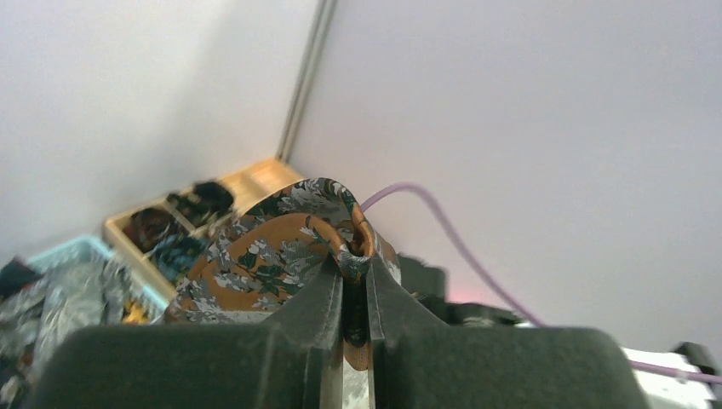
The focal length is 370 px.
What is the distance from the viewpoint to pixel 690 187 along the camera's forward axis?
57.1 cm

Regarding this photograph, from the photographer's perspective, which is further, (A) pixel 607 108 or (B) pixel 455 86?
(B) pixel 455 86

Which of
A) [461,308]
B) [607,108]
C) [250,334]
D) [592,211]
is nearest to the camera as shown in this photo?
[250,334]

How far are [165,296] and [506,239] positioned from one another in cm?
67.2

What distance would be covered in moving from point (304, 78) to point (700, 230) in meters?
0.82

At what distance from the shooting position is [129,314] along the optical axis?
579 millimetres

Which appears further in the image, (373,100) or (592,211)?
(373,100)

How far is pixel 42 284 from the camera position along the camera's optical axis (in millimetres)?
559

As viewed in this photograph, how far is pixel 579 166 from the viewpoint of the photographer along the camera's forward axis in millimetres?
645

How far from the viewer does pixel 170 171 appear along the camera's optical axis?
748 millimetres

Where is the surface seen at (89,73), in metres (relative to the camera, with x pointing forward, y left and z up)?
(0.509, 0.384, 0.190)

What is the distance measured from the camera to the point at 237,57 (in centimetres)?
69.0

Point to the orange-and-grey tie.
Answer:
(273, 247)

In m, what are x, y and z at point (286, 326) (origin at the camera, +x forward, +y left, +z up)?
(0.073, 0.015, -0.024)

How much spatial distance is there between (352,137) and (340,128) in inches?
1.60

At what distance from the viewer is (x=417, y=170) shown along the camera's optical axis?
0.83m

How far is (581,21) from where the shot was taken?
579 millimetres

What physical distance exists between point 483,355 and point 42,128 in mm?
674
